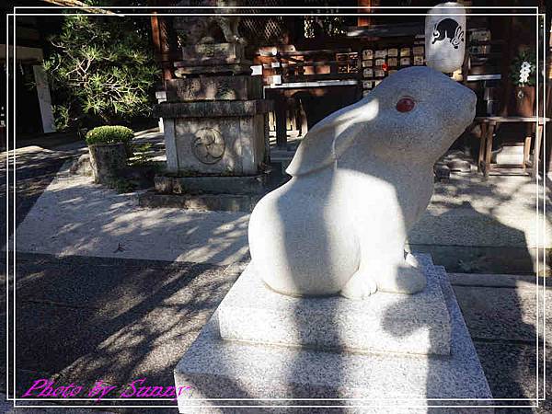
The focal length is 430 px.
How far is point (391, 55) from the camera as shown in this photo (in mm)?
8875

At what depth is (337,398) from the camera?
1954 millimetres

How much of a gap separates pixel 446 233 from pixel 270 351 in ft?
11.6

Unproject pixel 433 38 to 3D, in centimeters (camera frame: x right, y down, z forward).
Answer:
(255, -273, 698)

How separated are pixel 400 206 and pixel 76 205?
232 inches

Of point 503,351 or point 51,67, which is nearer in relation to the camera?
point 503,351

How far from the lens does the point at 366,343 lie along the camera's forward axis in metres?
2.11

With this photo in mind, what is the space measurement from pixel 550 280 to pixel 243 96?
435 centimetres

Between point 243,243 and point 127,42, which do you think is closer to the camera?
point 243,243

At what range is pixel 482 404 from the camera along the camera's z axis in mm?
1854

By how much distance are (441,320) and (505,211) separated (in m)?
4.48

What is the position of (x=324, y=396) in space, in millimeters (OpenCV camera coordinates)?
(220, 866, 1969)

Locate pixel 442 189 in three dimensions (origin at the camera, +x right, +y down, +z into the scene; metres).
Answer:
(2.73, -0.28, 7.05)

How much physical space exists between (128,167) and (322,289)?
6.73 m

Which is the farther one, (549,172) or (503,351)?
(549,172)

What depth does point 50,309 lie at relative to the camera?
346 centimetres

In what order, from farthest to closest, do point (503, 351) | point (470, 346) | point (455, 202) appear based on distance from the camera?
point (455, 202), point (503, 351), point (470, 346)

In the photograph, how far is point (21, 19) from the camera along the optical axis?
43.0 feet

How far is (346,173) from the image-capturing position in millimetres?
2188

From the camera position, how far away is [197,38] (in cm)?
650

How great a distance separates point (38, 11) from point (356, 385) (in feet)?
43.7

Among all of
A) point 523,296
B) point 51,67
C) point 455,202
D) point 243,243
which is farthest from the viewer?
point 51,67

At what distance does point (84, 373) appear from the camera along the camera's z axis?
2.67 m
